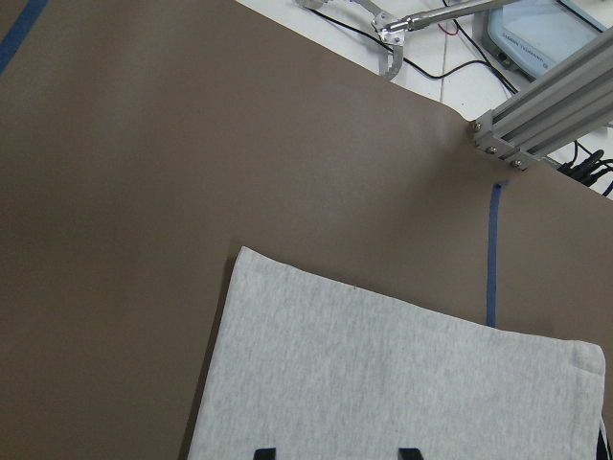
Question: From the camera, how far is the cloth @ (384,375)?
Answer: Somewhere near 0.314 metres.

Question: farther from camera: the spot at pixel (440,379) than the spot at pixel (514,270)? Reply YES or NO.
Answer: NO

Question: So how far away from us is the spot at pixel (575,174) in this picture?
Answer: Close to 0.576 metres.

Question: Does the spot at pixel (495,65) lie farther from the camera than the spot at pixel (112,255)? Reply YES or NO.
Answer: YES

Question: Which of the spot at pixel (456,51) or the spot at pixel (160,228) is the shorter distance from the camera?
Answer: The spot at pixel (160,228), I think.

